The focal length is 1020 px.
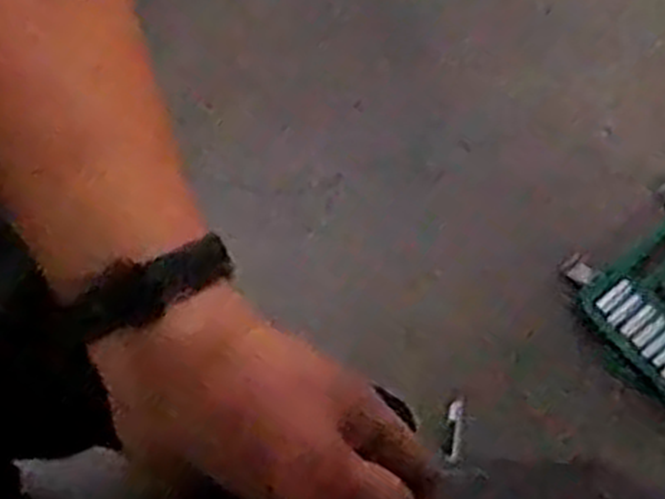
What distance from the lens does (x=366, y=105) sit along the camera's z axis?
1366 millimetres

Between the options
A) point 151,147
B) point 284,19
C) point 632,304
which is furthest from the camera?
point 284,19

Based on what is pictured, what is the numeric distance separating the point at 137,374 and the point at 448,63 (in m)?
1.089

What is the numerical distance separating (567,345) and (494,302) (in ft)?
0.335

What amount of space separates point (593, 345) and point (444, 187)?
271 millimetres

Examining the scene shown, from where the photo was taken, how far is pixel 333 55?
1381mm

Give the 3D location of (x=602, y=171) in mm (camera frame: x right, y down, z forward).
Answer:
(340, -98, 1326)

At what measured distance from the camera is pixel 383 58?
4.542ft

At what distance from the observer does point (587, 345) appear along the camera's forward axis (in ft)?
4.133

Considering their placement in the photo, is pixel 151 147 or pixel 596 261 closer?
pixel 151 147

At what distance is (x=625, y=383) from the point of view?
1.240 m

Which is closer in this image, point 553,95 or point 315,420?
point 315,420

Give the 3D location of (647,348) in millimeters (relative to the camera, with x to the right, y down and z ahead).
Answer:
(369, 118, 1234)

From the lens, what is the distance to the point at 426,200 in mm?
1331

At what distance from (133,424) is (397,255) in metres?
0.966

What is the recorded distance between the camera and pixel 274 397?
35.5 centimetres

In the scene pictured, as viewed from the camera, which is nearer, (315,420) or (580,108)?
(315,420)

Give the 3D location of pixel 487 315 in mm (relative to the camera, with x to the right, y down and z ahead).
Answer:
(192, 83, 1290)

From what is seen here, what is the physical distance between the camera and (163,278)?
0.348 m

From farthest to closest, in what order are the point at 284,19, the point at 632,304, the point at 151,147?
the point at 284,19 → the point at 632,304 → the point at 151,147

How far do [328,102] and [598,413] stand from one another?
20.54 inches

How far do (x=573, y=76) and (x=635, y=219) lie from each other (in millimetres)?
222

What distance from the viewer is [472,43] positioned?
1389 millimetres
